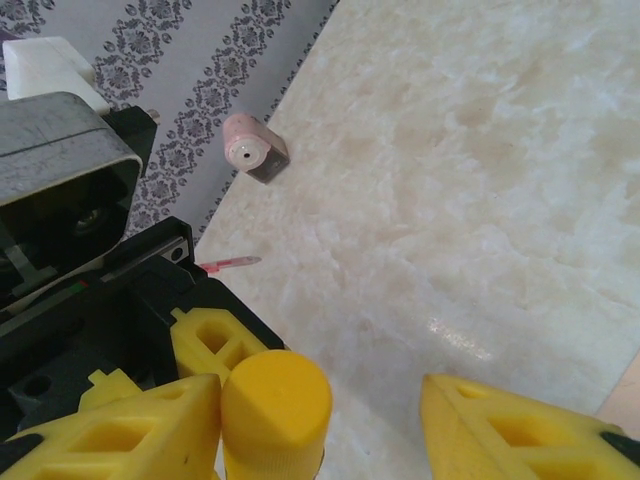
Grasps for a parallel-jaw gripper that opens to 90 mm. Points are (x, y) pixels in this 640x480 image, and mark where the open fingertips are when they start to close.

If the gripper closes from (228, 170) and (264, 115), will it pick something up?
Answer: Yes

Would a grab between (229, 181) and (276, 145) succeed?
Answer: No

